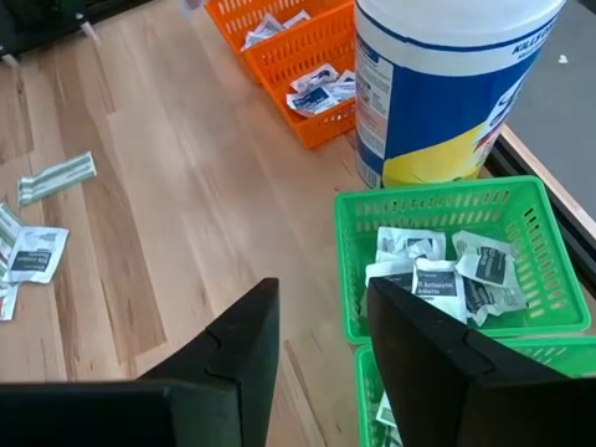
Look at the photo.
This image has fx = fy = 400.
| the thin packet seen at x=486, y=265 distance from lens | 31 cm. |
| the white printed packet seen at x=39, y=247 along-axis offset from the fingertips | 26 cm. |
| the green-and-white strip seen at x=75, y=171 ahead of fingertips along the approach axis | 32 cm. |
| end effector lateral offset to the white printed packet seen at x=39, y=247 | Left by 25 cm. |
| the green-and-white strip seen at x=75, y=171 left or right of hand | Left. |
| the thin packet seen at x=486, y=265 side relative to gripper (left/right) | Right. |
